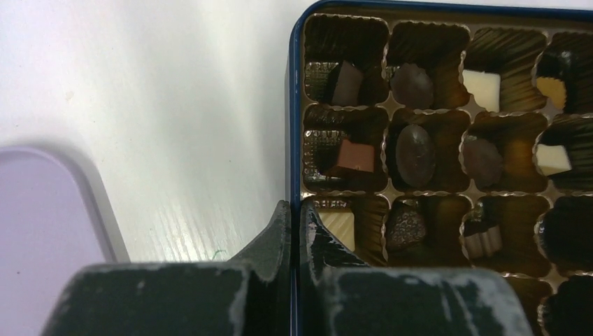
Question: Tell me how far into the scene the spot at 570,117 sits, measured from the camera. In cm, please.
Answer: 15.7cm

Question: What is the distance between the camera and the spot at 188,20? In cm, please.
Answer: 18.5cm

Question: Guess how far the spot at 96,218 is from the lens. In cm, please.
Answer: 17.1cm

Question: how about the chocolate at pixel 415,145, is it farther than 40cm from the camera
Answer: no

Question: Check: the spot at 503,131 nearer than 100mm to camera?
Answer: no

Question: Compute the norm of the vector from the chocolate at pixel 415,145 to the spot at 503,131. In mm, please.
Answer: 53mm

